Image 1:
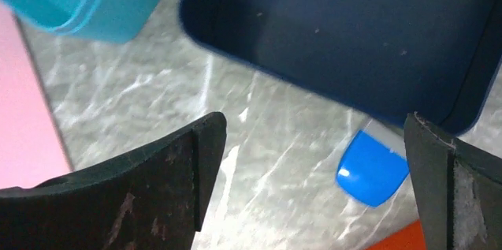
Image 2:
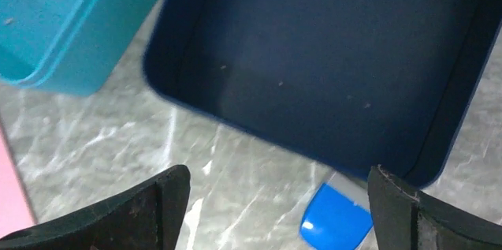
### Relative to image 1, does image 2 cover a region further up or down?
up

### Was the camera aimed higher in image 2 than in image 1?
yes

